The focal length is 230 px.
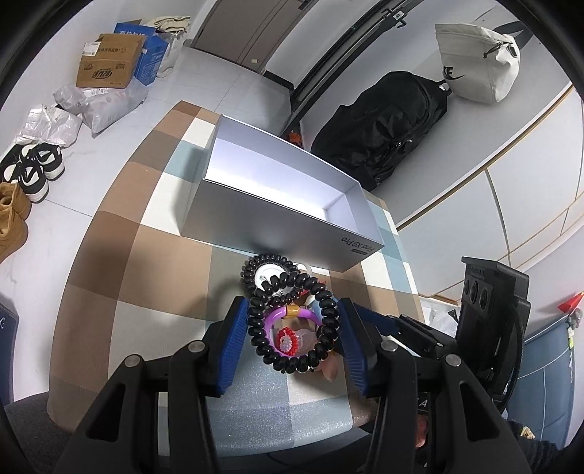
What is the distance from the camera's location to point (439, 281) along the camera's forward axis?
90.9 centimetres

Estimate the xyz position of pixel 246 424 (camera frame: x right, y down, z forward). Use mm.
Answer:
(-30, 118, 115)

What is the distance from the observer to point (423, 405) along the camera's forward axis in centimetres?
9.4

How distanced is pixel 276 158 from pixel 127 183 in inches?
5.84

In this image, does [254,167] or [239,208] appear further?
[254,167]

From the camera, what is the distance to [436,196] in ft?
1.467

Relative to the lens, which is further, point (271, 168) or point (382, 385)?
point (271, 168)

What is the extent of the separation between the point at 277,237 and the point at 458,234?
0.685 m

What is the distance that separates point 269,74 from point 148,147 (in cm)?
238.8

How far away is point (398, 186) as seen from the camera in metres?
0.554

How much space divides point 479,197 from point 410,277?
14.25 inches

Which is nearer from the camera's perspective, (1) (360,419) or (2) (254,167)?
(1) (360,419)

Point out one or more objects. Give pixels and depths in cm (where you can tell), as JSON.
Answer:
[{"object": "grey box", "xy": [256, 215], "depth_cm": 15.4}, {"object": "black bead bracelet", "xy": [263, 343]}]

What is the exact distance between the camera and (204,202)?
0.136 m

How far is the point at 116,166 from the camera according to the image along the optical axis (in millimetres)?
557

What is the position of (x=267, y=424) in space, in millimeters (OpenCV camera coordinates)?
(-17, 123, 122)

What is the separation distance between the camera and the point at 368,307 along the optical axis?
0.251 m

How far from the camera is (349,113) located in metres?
0.569
